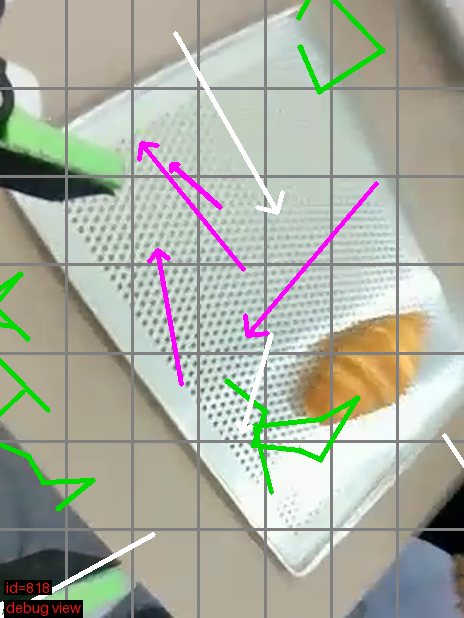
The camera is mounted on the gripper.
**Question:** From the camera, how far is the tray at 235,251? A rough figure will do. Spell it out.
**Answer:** twenty inches

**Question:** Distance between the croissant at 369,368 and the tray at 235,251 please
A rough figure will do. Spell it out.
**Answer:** six inches

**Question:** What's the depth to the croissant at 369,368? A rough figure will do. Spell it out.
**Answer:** twenty inches

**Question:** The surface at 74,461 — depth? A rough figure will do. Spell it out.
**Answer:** seventeen inches

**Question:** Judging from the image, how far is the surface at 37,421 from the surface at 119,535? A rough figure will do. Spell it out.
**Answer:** four inches

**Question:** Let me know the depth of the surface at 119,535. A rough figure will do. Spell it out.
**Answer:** eighteen inches

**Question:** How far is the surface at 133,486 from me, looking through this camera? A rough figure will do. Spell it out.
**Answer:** eighteen inches

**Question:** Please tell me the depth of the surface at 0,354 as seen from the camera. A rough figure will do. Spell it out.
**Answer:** seventeen inches

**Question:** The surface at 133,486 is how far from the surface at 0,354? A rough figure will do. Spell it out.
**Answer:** five inches

